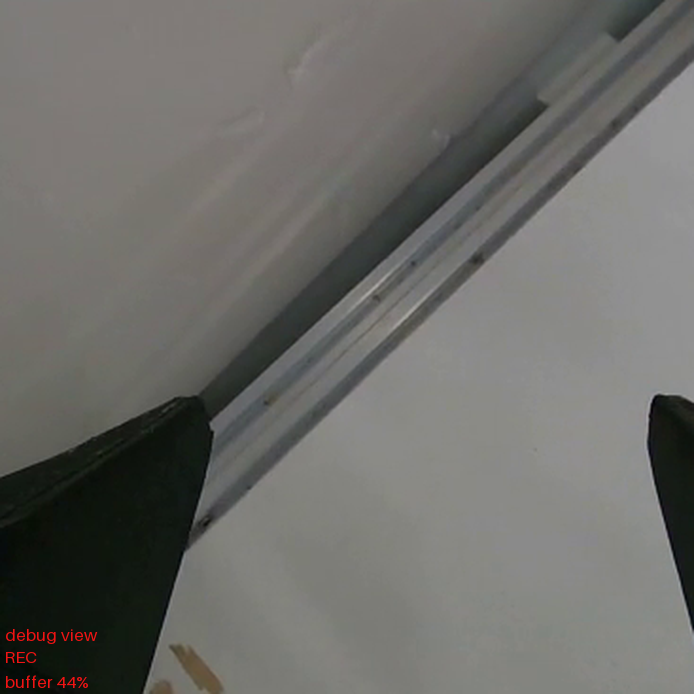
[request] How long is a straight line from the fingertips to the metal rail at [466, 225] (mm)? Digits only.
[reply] 285
